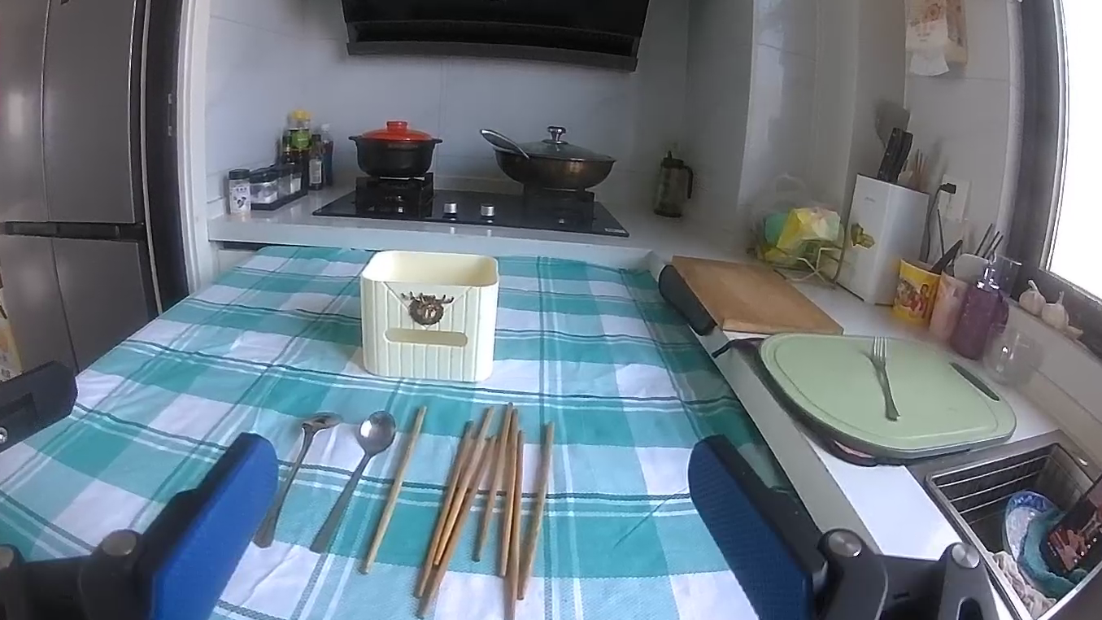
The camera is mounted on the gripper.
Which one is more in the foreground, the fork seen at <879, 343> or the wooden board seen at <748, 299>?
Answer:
fork
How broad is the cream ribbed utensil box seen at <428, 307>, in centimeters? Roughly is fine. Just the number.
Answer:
16
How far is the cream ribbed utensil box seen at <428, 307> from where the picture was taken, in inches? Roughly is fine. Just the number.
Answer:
23
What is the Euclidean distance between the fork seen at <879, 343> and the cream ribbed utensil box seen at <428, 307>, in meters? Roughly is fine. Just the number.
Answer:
0.62
